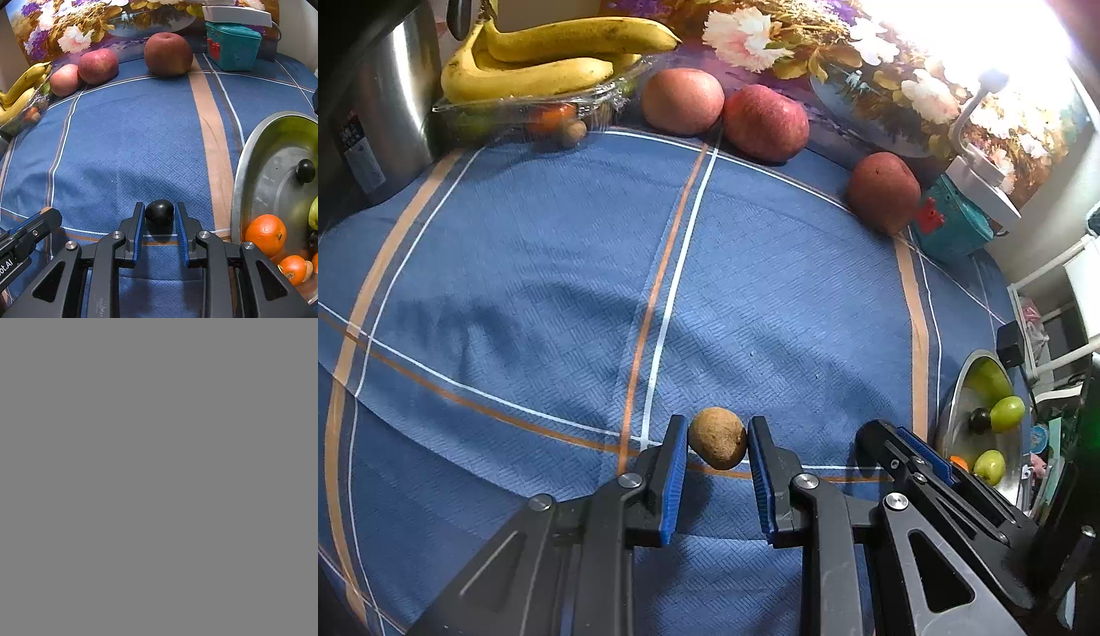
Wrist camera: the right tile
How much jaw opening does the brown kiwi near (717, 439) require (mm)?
Somewhere near 26 mm.
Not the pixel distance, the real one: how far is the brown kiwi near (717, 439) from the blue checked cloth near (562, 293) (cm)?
Around 11.2 cm, point to point.
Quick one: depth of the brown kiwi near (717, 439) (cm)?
About 11.3 cm.
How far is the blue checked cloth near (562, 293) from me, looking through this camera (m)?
Looks like 0.148 m.
